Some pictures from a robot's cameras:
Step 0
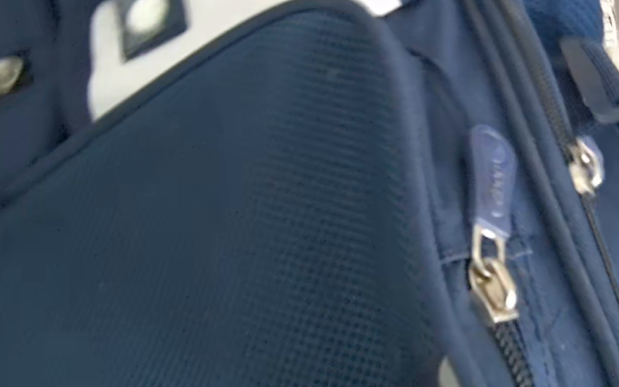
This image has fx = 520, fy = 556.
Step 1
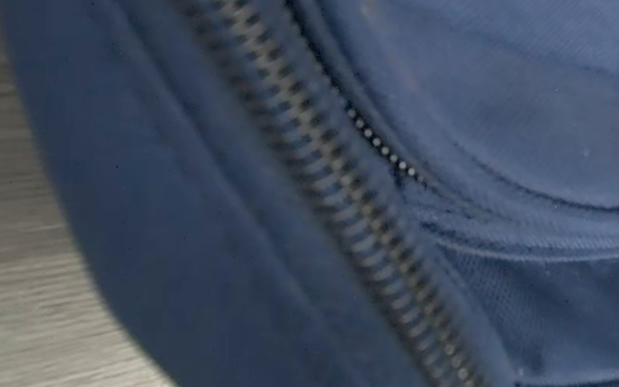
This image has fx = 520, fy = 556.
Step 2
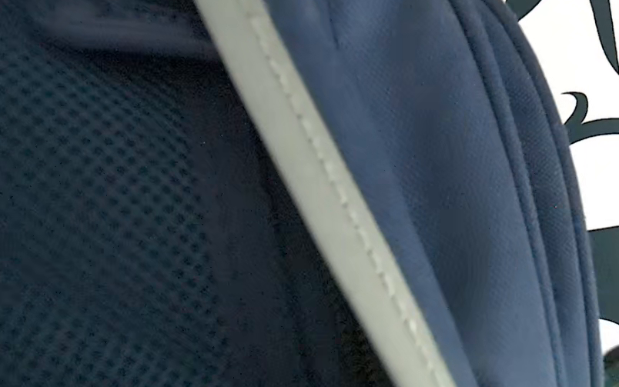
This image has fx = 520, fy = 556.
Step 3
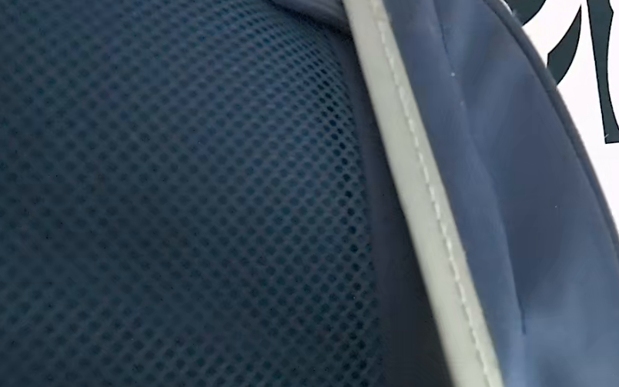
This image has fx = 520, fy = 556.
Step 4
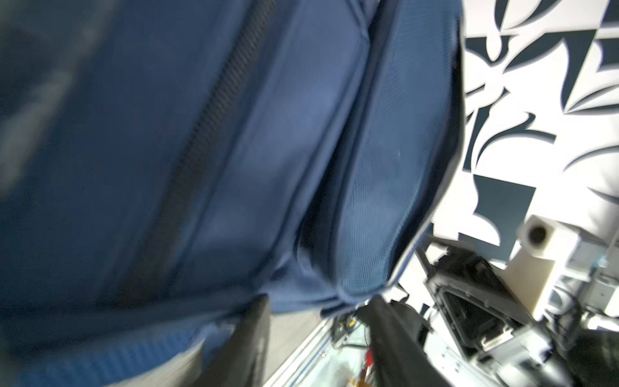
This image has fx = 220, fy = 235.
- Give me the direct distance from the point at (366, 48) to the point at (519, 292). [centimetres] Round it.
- 24 cm
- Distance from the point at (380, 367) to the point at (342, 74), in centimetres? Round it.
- 10 cm
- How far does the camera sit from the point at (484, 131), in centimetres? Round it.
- 58 cm
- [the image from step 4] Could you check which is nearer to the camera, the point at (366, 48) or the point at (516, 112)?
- the point at (366, 48)
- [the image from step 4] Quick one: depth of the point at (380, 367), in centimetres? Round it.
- 8 cm
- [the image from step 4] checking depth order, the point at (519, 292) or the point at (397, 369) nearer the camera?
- the point at (397, 369)
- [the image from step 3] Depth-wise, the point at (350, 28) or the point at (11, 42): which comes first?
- the point at (11, 42)
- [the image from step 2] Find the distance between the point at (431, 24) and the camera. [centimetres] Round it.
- 10 cm
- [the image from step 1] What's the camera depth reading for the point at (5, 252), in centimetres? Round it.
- 18 cm
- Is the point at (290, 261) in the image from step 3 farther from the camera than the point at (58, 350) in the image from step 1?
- no
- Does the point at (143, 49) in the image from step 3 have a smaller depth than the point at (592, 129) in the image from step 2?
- yes
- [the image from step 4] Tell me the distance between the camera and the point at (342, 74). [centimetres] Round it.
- 8 cm
